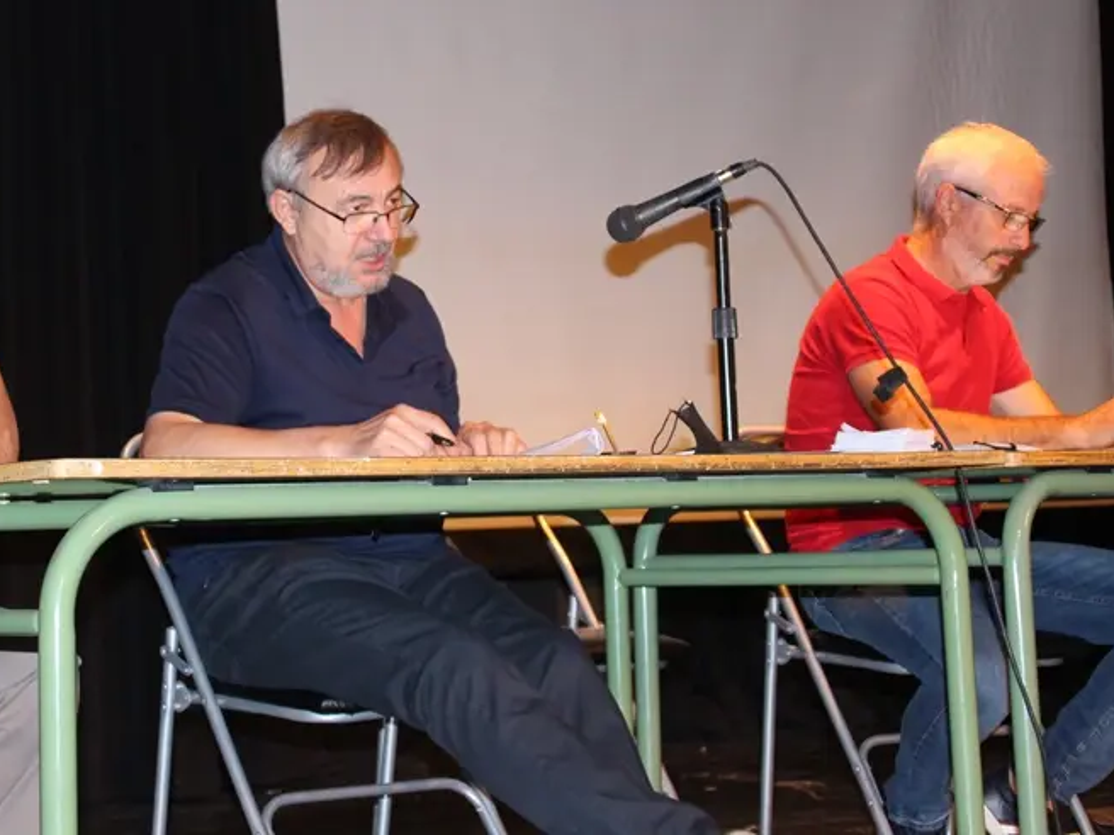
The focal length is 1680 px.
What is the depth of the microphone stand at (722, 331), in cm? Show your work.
Edge pixels: (719, 192), (729, 442)
Actual size across the line of sight ≈ 36.8 cm
Apparent size = √((729 - 719)² + (442 - 192)²) = 250 px
Depth = focal length × actual size / apparent size = 1680 × 36.8 / 250 = 247.3 cm
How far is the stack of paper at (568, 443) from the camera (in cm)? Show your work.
Edge pixels: (524, 451), (611, 451)
Actual size across the line of sight ≈ 10.0 cm
Apparent size = 611 - 524 = 87 px
Depth = focal length × actual size / apparent size = 1680 × 10.0 / 87 = 193.1 cm
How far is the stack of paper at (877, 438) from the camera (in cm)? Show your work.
Edge pixels: (832, 442), (937, 442)
Actual size across the line of sight ≈ 13.6 cm
Apparent size = 937 - 832 = 105 px
Depth = focal length × actual size / apparent size = 1680 × 13.6 / 105 = 217.6 cm
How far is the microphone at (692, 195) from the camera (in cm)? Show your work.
Edge pixels: (607, 225), (756, 168)
Actual size across the line of sight ≈ 23.5 cm
Apparent size = √((756 - 607)² + (225 - 168)²) = 160 px
Depth = focal length × actual size / apparent size = 1680 × 23.5 / 160 = 246.8 cm
